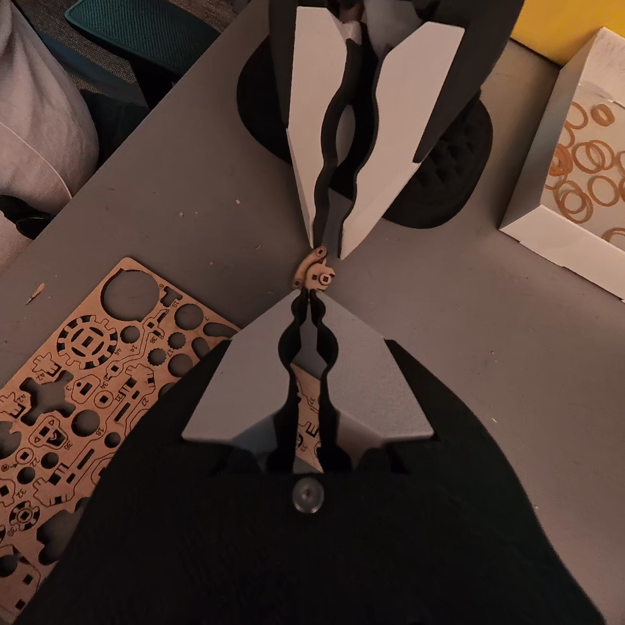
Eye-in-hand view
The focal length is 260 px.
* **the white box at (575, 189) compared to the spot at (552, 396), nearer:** the spot at (552, 396)
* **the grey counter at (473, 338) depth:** 18.2 cm
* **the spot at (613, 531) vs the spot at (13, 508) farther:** the spot at (613, 531)
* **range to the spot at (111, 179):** 16.9 cm
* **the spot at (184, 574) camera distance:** 4.1 cm
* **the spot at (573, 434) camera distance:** 17.8 cm
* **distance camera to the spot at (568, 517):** 16.6 cm
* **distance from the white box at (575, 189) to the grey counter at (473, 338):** 16.3 cm
